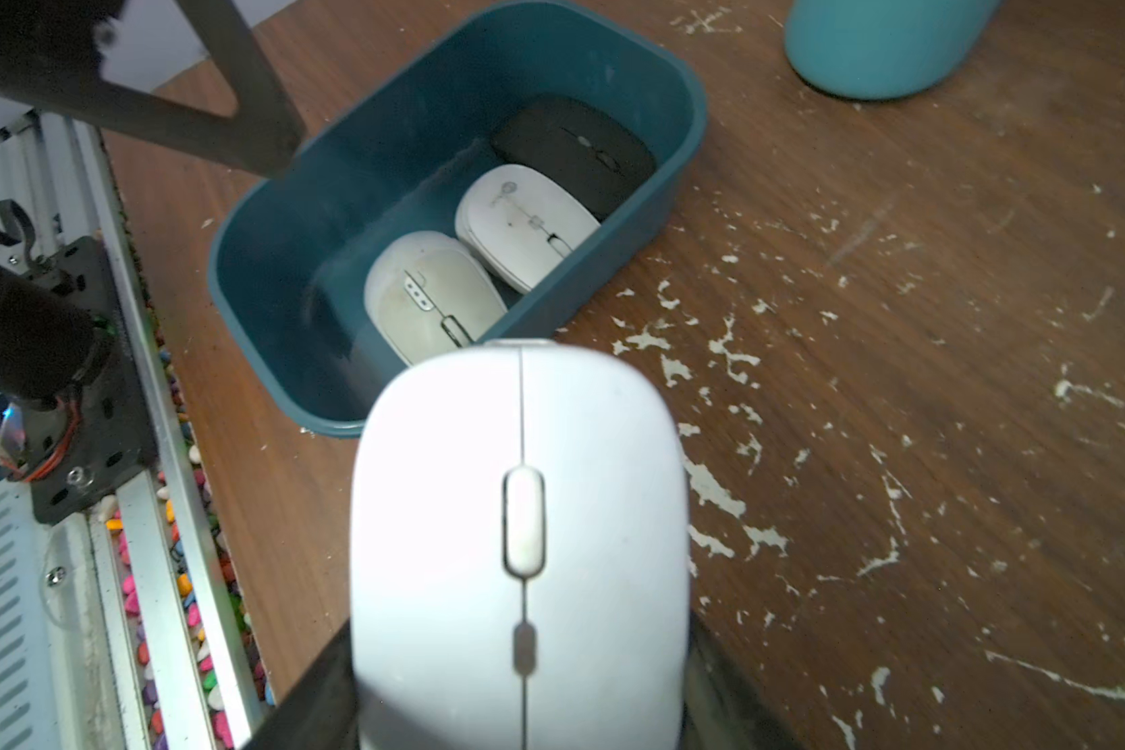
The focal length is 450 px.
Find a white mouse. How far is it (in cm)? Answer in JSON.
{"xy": [522, 433], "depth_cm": 7.0}
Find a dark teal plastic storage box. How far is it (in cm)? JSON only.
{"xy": [378, 177], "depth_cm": 27.2}
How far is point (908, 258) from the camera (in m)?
0.232
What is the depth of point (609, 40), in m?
0.240
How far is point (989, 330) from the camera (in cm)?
21.3
